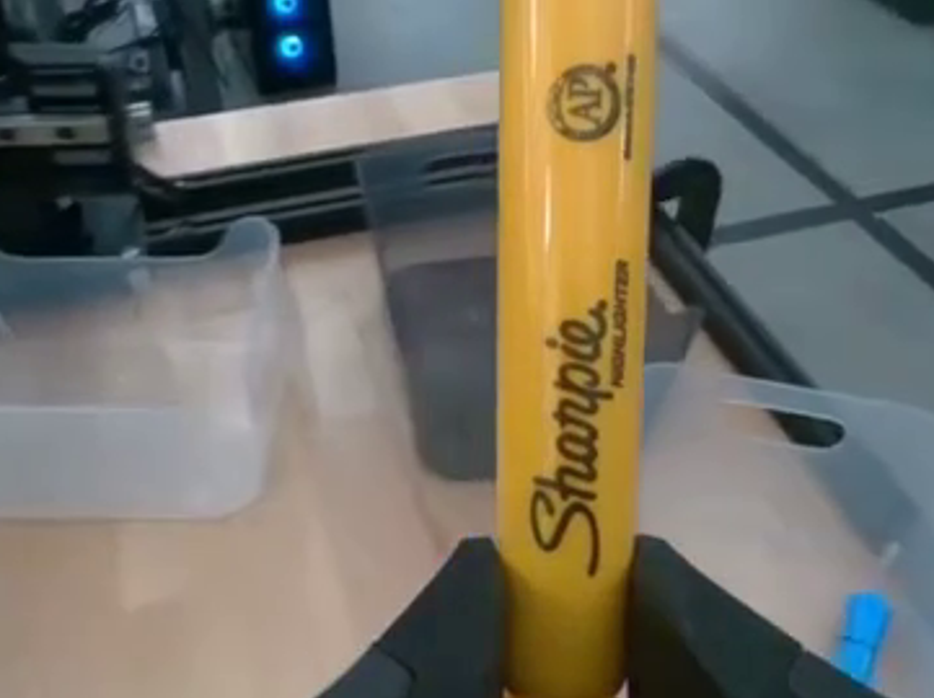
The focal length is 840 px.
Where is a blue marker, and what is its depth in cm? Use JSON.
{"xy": [860, 639], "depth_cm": 34.1}
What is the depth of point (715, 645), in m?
0.076
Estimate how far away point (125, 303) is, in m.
0.487
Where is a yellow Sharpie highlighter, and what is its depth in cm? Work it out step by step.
Pixel: (578, 37)
Opposite edges: (501, 354), (643, 357)
Size in pixels = sqrt((643 - 501)^2 + (357 - 354)^2) = 142 px
Physical size: about 1.6 cm
Distance from the camera = focal length * physical size / size in pixels = 840 * 1.6 / 142 = 9.5 cm
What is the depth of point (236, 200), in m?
0.564
